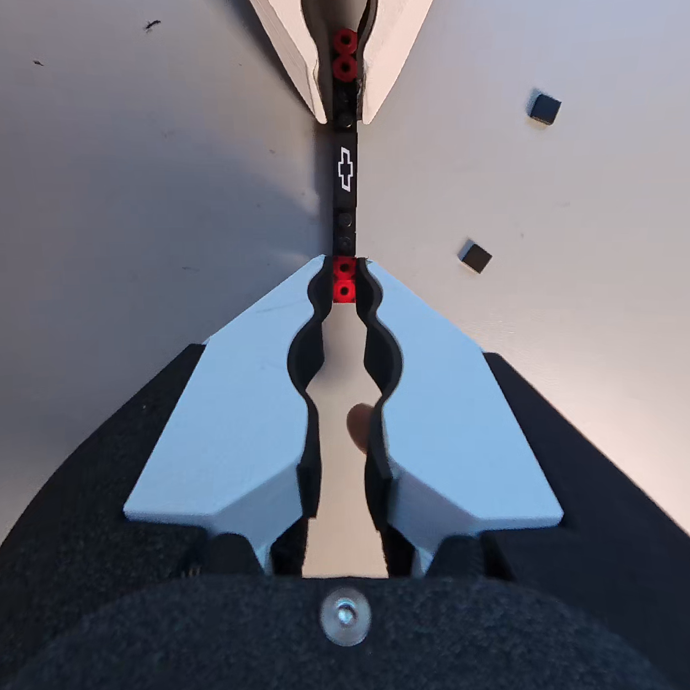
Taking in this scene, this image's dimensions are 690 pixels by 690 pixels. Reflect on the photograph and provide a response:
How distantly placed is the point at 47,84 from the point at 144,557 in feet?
0.498

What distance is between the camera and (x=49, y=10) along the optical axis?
5.15 inches

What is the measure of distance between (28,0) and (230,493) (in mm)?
165

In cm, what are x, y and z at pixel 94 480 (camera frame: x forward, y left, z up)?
(7.1, 3.8, -2.0)

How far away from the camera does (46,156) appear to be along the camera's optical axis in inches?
5.59

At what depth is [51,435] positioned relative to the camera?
16.6cm

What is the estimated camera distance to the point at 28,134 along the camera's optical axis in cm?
14.0

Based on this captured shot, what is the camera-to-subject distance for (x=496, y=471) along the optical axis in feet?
0.235

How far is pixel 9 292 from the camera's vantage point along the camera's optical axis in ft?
0.500

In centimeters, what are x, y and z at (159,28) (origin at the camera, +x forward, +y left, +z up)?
(13.4, 6.0, 10.3)

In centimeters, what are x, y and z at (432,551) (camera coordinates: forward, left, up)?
(7.6, -1.4, -3.3)

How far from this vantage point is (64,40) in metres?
0.133

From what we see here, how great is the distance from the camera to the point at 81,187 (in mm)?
145

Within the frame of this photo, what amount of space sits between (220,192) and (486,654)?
0.143 m

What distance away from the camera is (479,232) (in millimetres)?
159
